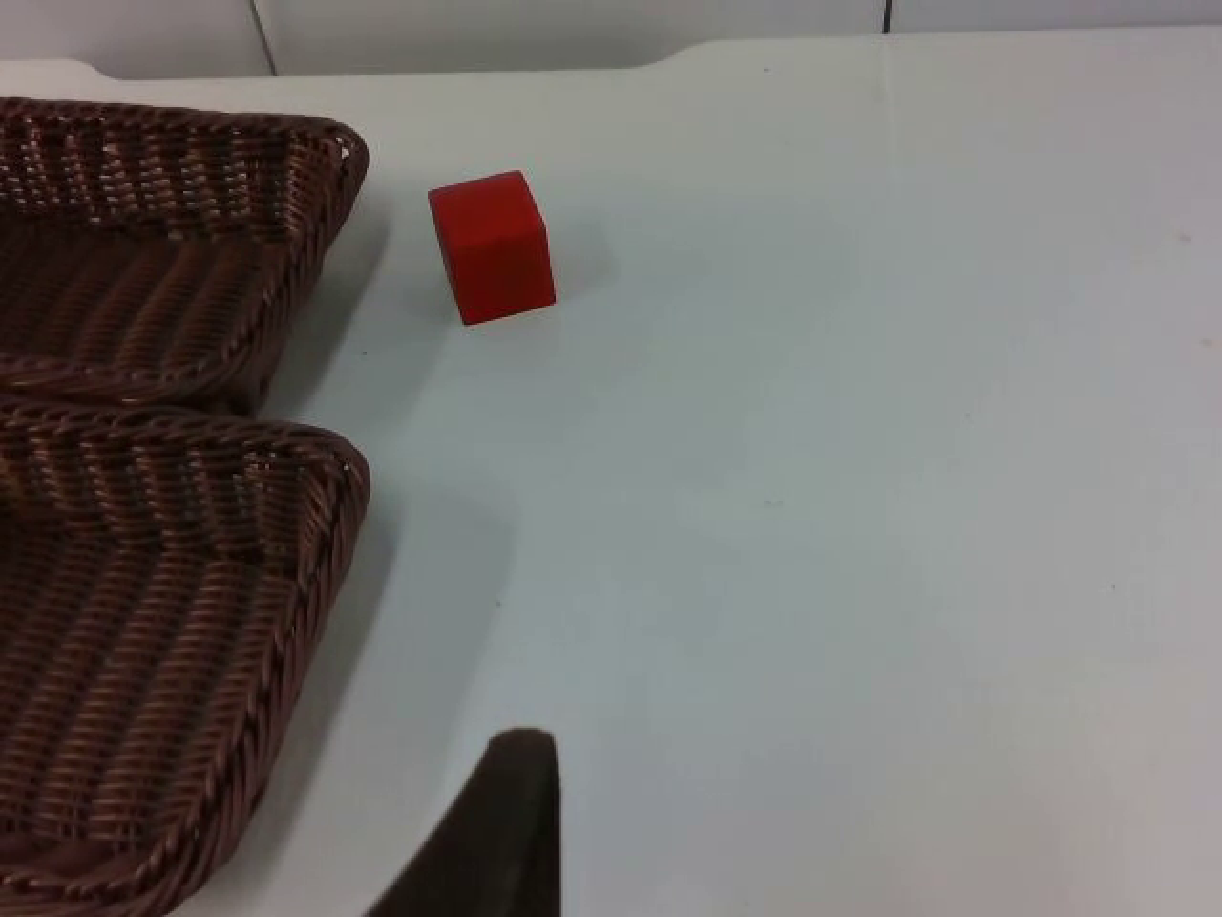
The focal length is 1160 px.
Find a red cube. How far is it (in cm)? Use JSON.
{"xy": [489, 224], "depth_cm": 55.6}
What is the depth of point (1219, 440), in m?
0.497
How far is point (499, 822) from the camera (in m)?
0.092
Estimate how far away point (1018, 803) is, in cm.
40.1
